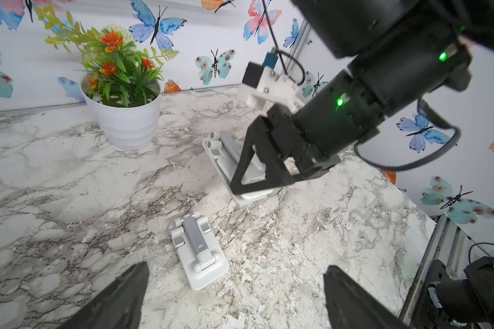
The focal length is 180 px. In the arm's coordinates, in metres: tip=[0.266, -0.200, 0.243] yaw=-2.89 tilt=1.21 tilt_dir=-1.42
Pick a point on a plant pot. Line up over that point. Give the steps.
Plant pot: at (129, 125)
Spot straight below the gripper: (190, 317)
Gap right in the picture ~ -0.156 m
Gap up in the picture ~ 0.250 m
Picture right, in the arm's axes = (cos(yaw), sin(yaw)) = (cos(-2.89), sin(-2.89)) = (-0.969, -0.249)
Picture up, in the arm's axes = (-sin(yaw), cos(yaw)) = (0.249, -0.969)
Move = gap right * picture right + gap up * picture up = -0.156 * (-0.969, -0.249) + 0.250 * (0.249, -0.969) = (0.213, -0.203) m
Goal = tip + move = (0.266, -0.200) + (0.213, -0.203) = (0.479, -0.403) m
Length of the move = sqrt(0.213**2 + (-0.203)**2) = 0.294 m
Lined up before moving (within 0.02 m)? 0.294 >= 0.02, so no
